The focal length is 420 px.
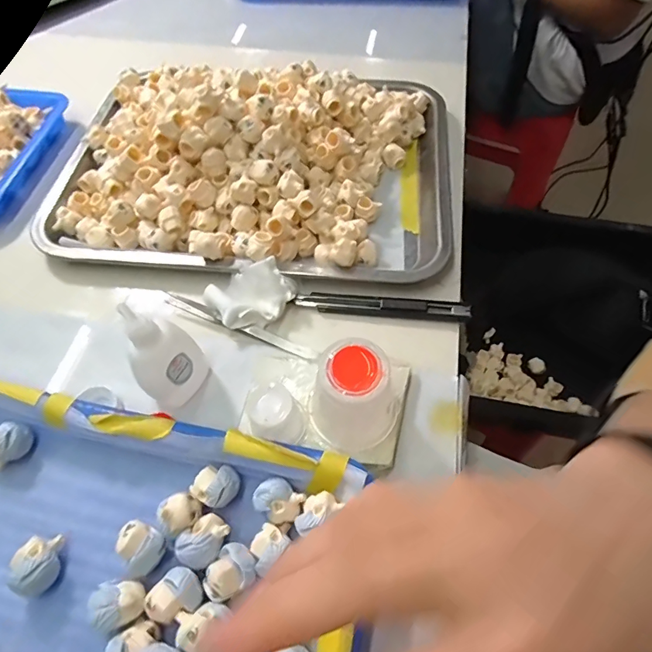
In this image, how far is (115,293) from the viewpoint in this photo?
0.348m

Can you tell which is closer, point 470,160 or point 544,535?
point 544,535

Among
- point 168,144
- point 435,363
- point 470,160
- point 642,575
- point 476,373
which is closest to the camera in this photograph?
point 642,575

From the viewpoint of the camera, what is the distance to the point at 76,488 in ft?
0.863

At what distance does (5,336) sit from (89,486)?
0.500 ft

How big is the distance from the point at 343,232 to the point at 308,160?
89mm

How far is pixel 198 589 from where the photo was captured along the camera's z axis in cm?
22.4

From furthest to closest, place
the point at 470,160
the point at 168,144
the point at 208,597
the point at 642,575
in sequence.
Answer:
the point at 470,160 > the point at 168,144 > the point at 208,597 > the point at 642,575

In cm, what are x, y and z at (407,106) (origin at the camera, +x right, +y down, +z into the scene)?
(7.8, -21.1, 40.6)

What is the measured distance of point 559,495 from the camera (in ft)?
0.481

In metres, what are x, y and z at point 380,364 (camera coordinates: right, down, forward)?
(0.030, 0.021, 0.235)

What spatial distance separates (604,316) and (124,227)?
58.0 cm

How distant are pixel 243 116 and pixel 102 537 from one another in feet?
1.033

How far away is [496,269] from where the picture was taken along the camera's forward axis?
615 mm

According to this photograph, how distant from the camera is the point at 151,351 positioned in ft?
0.819

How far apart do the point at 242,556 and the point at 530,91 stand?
0.946 metres

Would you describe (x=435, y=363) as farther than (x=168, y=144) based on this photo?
No

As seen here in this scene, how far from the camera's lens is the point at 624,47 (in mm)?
760

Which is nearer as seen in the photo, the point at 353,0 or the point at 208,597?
the point at 208,597

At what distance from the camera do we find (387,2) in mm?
559

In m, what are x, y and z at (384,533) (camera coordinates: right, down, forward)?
(0.017, 0.061, 0.125)

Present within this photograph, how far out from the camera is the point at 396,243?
36.3 centimetres

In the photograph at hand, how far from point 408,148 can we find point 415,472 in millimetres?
317
